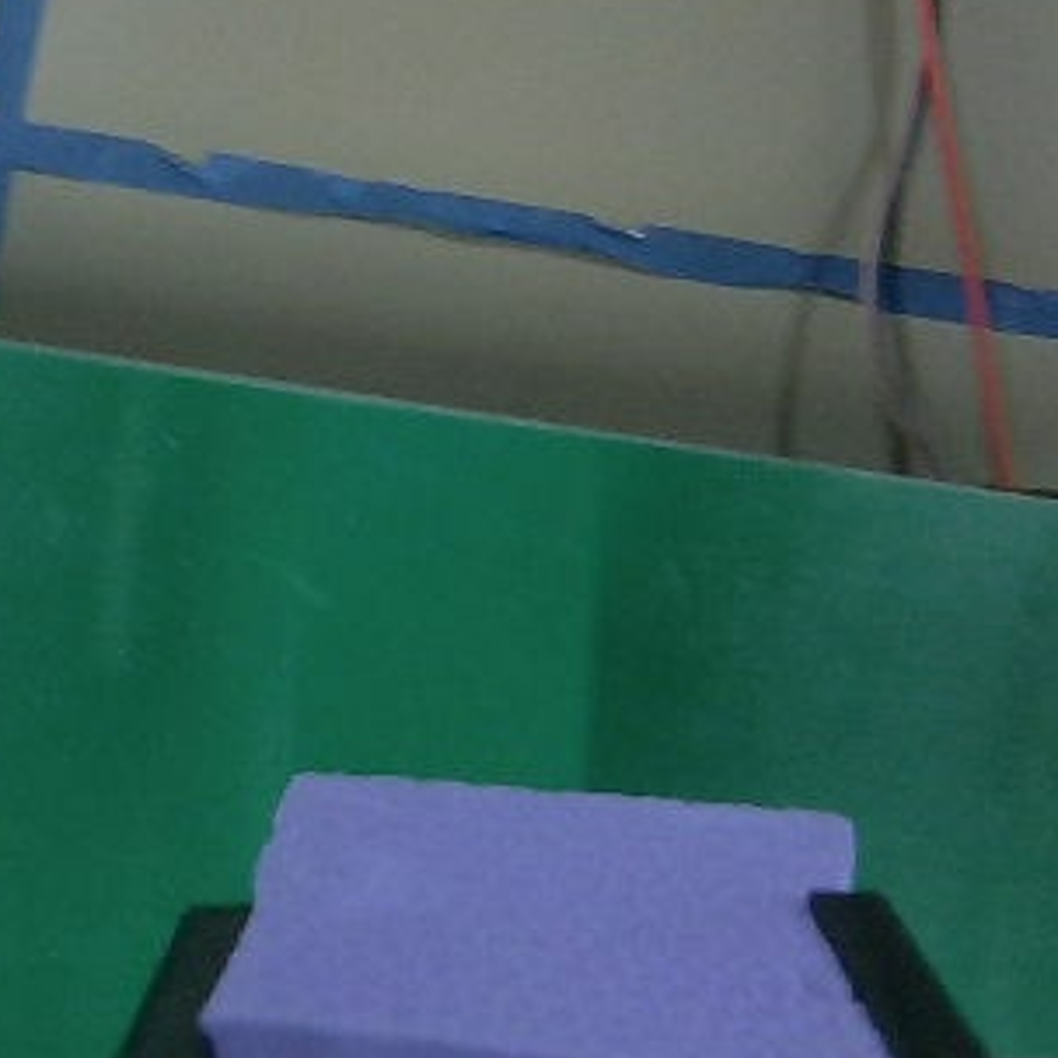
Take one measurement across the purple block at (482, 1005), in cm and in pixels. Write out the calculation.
True span ≈ 5.2 cm
Edges: (211, 1005), (857, 1005)
Span in pixels = 857 - 211 = 646 px
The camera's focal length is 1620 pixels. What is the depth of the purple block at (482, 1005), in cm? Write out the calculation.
Depth = focal length · true span / span in pixels = 1620 · 5.2 / 646 = 13.0 cm
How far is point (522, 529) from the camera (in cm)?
25.7
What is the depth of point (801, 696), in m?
0.261
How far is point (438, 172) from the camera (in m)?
0.329
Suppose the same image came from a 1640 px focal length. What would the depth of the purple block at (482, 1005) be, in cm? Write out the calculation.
Depth = focal length · true span / span in pixels = 1640 · 5.2 / 646 = 13.2 cm
